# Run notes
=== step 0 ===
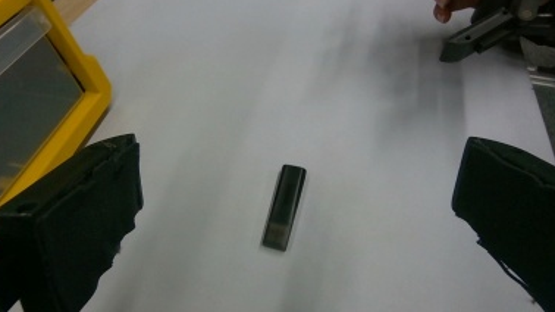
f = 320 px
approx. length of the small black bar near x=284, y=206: 0.060 metres
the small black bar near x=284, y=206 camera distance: 0.218 metres
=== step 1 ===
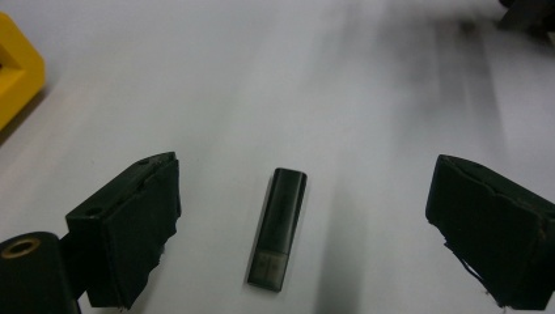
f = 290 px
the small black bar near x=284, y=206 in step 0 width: 0.016 metres
